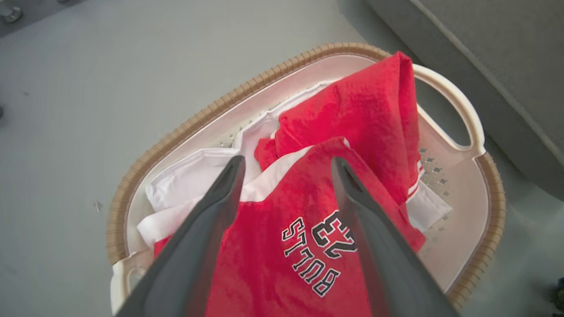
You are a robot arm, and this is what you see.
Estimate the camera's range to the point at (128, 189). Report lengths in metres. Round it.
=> 0.16 metres
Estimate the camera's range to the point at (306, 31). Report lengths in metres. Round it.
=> 0.40 metres
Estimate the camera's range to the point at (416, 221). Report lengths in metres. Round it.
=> 0.24 metres
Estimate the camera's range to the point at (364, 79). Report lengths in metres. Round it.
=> 0.17 metres
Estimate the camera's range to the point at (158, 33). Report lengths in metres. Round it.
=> 0.37 metres
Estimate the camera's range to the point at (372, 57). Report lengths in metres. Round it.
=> 0.22 metres
